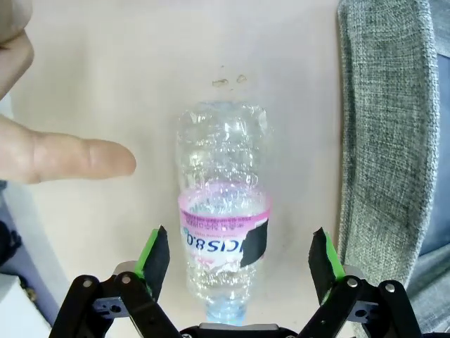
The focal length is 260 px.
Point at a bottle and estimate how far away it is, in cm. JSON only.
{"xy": [223, 203], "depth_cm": 13.3}
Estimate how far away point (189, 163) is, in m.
0.137
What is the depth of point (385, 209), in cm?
13.2
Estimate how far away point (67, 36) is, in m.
0.138
